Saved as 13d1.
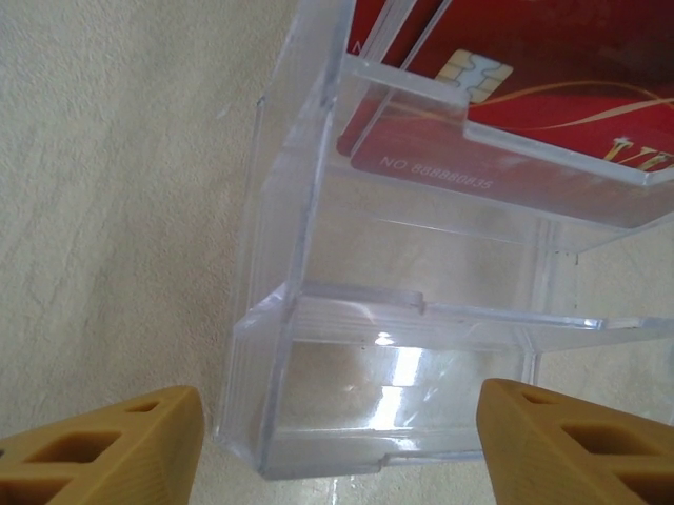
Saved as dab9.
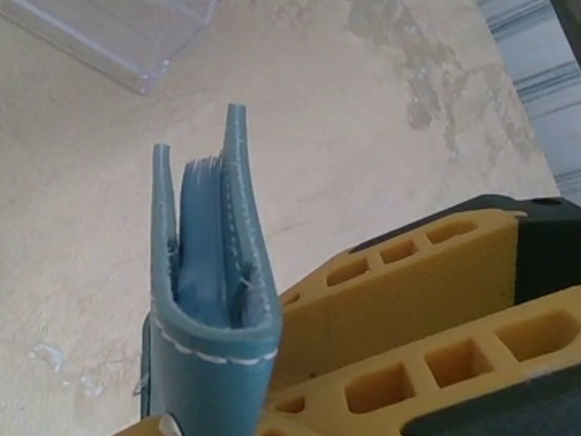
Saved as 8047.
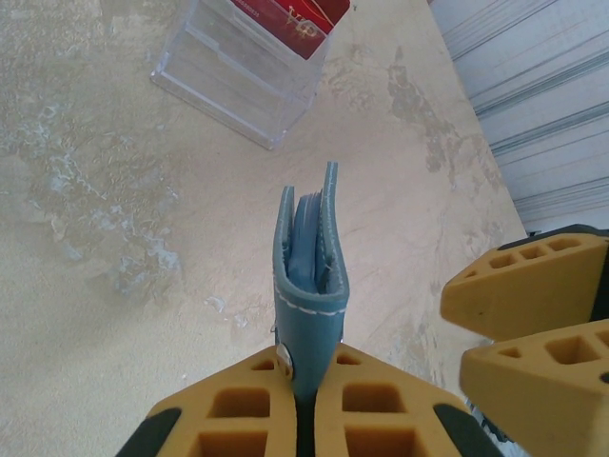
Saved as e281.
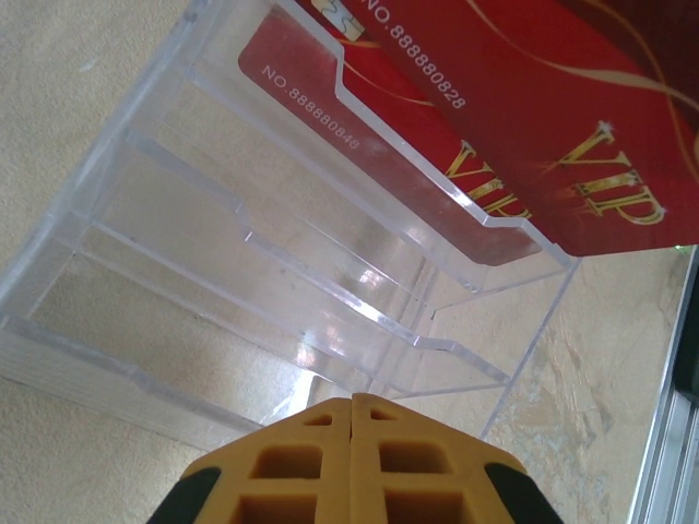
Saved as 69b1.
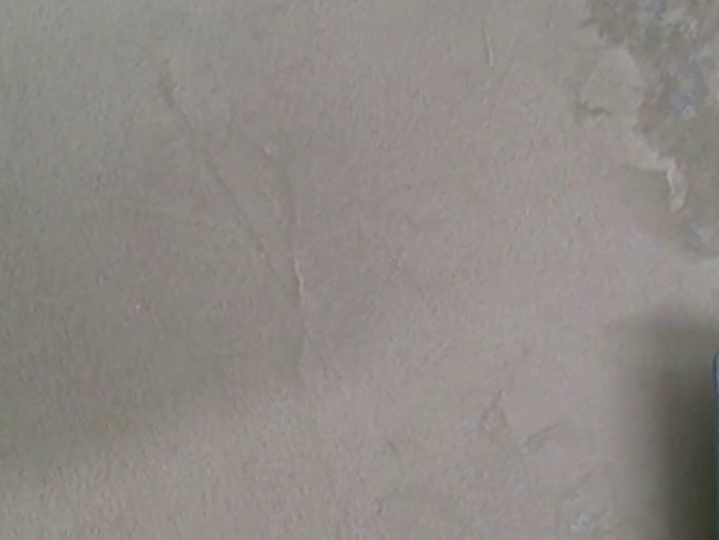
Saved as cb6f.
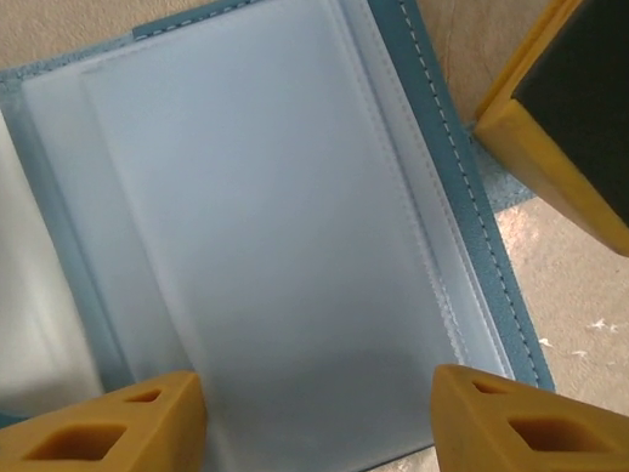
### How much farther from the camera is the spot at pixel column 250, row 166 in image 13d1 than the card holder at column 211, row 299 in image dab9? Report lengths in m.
0.032

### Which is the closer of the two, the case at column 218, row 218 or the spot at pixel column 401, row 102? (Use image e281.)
spot at pixel column 401, row 102

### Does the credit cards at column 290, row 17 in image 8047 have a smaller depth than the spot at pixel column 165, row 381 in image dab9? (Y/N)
N

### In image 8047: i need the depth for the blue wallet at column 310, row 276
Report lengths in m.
0.080

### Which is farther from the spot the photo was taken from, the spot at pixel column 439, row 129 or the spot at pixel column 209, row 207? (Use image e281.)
spot at pixel column 209, row 207

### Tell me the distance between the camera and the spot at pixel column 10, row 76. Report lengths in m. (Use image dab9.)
0.250

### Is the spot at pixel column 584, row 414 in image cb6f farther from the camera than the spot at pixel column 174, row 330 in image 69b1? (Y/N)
N

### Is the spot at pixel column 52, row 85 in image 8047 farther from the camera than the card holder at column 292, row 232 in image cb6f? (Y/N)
Y

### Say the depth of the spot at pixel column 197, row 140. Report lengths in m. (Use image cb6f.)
0.094

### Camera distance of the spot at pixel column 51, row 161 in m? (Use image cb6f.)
0.094

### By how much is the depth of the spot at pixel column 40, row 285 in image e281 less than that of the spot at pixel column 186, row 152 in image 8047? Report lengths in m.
0.158

